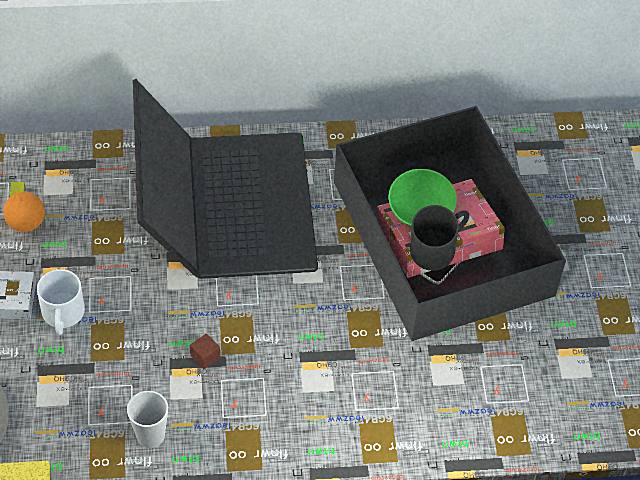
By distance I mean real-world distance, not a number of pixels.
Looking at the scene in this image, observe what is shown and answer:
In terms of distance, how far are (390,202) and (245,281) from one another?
315mm

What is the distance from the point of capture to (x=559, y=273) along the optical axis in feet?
9.133

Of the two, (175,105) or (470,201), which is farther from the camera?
(175,105)

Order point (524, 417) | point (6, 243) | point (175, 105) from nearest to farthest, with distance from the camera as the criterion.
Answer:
1. point (524, 417)
2. point (6, 243)
3. point (175, 105)

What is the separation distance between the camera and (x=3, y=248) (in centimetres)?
286.9

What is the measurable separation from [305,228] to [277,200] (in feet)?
0.287

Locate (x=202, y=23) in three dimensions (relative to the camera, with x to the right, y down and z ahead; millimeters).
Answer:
(-230, -424, 2916)

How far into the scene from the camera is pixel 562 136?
308.6 cm

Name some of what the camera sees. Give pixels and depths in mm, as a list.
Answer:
- mug (60, 299): 2800 mm
- cup (148, 417): 2638 mm

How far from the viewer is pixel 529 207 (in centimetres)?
283.9

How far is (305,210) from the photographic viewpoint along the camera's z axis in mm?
2934

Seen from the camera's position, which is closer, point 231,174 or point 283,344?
point 283,344

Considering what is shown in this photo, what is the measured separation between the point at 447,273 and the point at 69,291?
720 millimetres

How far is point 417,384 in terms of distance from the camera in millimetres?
2725

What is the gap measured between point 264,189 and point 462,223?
0.430m

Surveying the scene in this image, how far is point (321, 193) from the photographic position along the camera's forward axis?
2976 mm

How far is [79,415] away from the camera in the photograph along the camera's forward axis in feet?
8.733

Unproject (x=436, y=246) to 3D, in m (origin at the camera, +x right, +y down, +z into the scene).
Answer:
(0.218, 0.012, 2.787)
